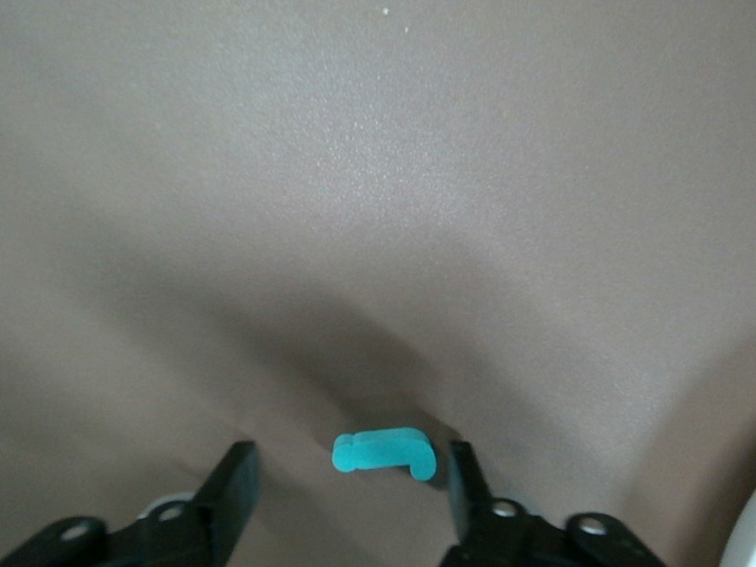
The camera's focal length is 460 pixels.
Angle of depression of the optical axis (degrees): 84
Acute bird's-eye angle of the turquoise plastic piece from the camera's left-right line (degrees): 9
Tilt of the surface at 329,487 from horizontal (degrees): 0
